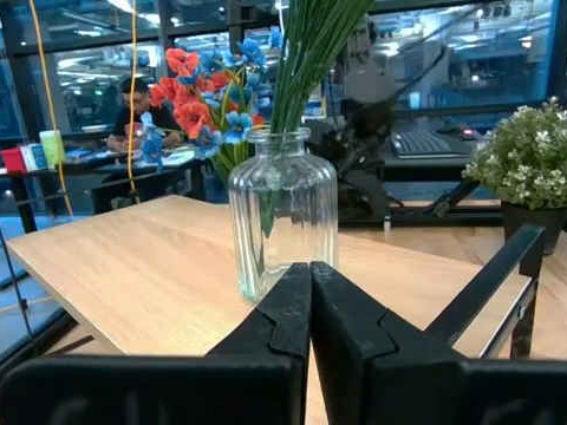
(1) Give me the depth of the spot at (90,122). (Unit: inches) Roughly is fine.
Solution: 138 inches from the camera.
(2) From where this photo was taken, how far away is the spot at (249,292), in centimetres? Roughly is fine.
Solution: 23 centimetres from the camera.
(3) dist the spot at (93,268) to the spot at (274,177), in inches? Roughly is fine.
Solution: About 7 inches, straight-line.
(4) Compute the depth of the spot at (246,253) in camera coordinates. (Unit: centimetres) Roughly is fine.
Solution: Approximately 22 centimetres.
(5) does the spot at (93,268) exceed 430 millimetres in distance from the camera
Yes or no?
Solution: no
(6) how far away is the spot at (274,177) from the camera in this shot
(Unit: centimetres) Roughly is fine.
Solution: About 20 centimetres.
